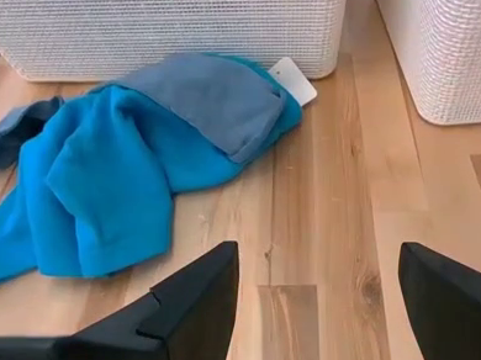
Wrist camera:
(1) Determine the left-right offset of the blue garment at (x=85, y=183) from the fingertips.
Solution: Left: 14.9 cm.
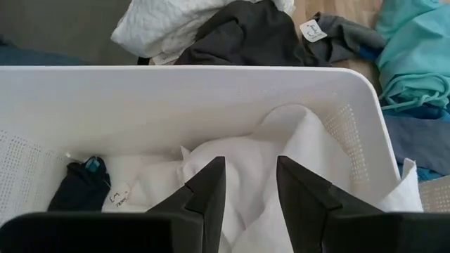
(2) Determine the left-right offset of the tag at (x=120, y=195) from the fingertips.
Solution: Left: 17.2 cm.
